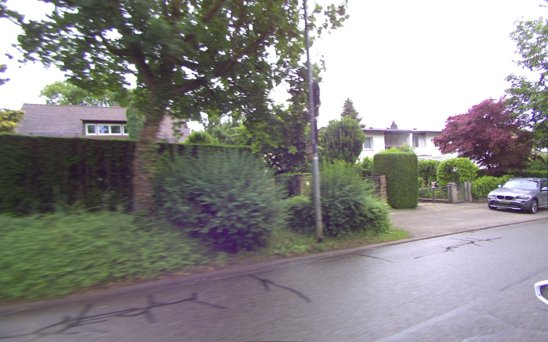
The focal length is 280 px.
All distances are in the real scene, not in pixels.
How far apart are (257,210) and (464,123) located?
20120 millimetres

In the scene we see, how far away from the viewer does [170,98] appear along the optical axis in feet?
19.9

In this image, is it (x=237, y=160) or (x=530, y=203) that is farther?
(x=530, y=203)

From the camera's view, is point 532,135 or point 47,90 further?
point 47,90

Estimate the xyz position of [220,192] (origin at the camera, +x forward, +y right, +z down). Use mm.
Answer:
(5335, -1052, 361)

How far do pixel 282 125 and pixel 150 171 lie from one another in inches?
145

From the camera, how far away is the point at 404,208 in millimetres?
12735

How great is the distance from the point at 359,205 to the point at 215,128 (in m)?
17.2

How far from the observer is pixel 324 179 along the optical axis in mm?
7169

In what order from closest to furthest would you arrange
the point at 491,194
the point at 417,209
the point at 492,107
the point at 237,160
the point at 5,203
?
the point at 237,160
the point at 5,203
the point at 417,209
the point at 491,194
the point at 492,107

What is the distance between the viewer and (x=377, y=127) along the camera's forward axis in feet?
86.7

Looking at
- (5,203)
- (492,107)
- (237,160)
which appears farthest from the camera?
(492,107)

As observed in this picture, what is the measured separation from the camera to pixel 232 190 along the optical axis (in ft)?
16.6

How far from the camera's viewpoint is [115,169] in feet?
27.0

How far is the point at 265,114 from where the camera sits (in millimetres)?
7428

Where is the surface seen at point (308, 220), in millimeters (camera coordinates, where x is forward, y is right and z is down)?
(8299, 966, 1348)

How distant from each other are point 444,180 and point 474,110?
538 cm

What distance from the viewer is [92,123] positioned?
22.2 metres

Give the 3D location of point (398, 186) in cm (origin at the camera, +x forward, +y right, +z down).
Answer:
(1320, 576, 62)

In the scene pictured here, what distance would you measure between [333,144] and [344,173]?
351 inches

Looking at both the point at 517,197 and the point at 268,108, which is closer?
the point at 268,108

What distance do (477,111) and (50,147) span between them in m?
23.2

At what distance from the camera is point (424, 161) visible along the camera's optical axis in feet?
87.0
